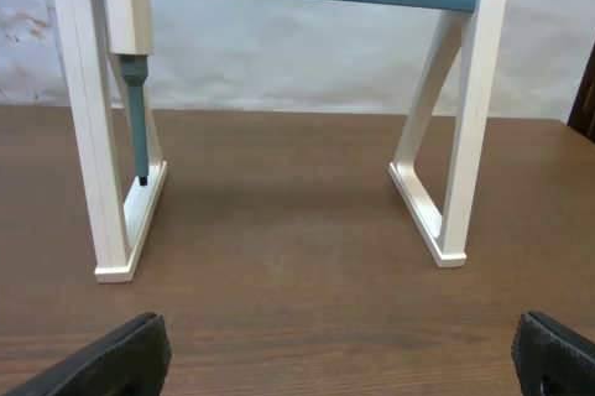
(1) Compute the depth of the white leg at (443, 228) in camera coordinates. Use cm. Answer in JSON.
Solution: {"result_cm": 36.9}
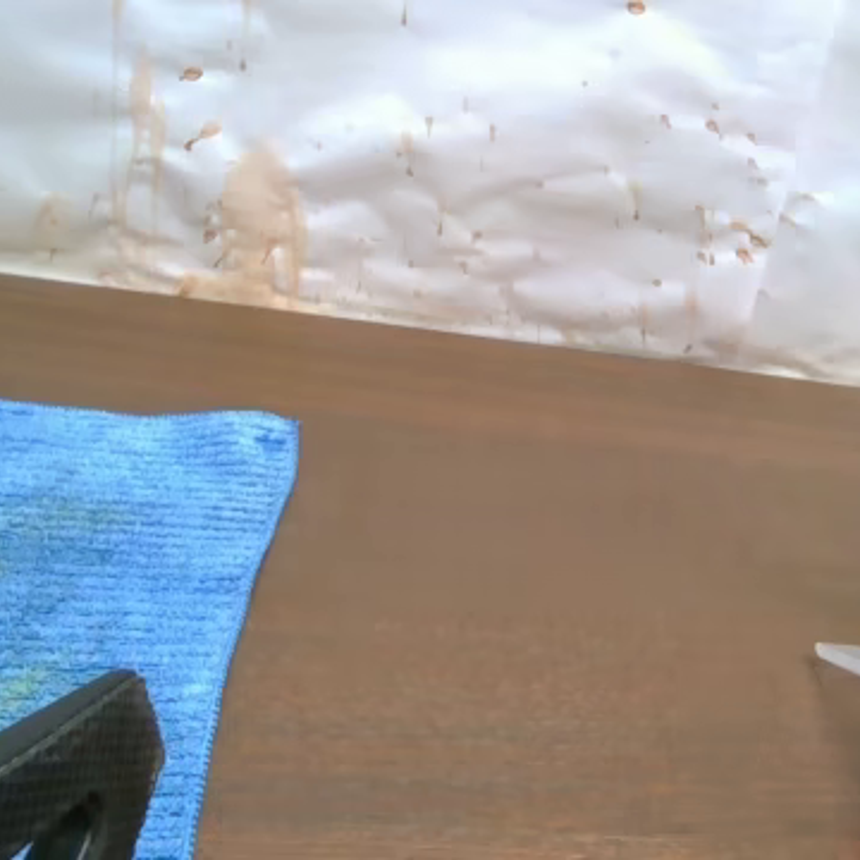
(2) Compute the depth of the square blue cloth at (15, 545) in camera coordinates. Use cm. Answer in JSON.
Solution: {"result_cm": 33.5}
